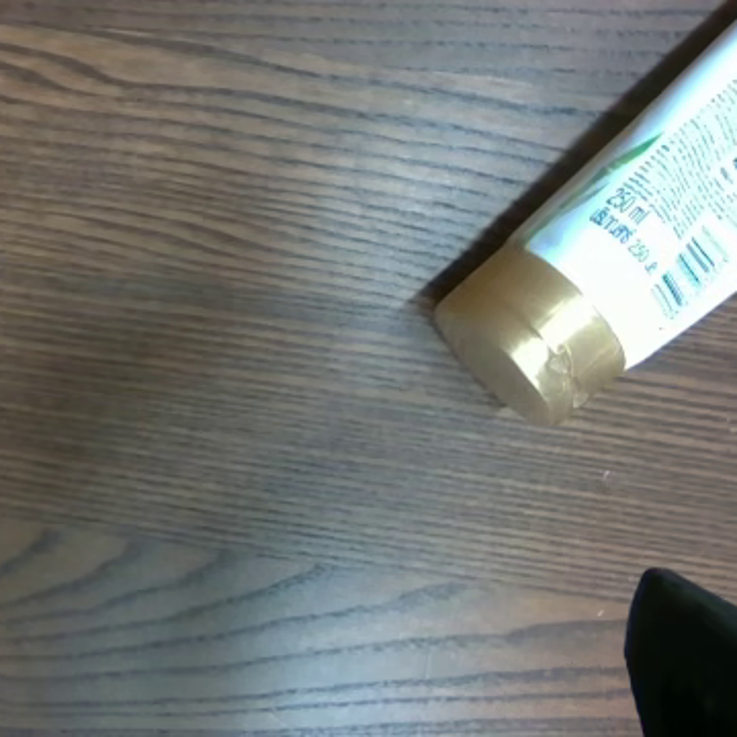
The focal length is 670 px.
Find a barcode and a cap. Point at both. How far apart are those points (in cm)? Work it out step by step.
Barcode: at (688, 275), depth ~ 17.1 cm
Cap: at (529, 336), depth ~ 17.1 cm
Gap in the image plane ~ 4.5 cm
Depth gap = 17.1 - 17.1 = 0.0 cm
Total distance = sqrt(gap in the image plane**2 + depth gap**2) = sqrt(4.5**2 + 0.0**2) = 4.5 cm
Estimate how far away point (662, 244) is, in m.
0.169
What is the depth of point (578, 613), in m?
0.232
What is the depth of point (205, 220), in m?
0.214
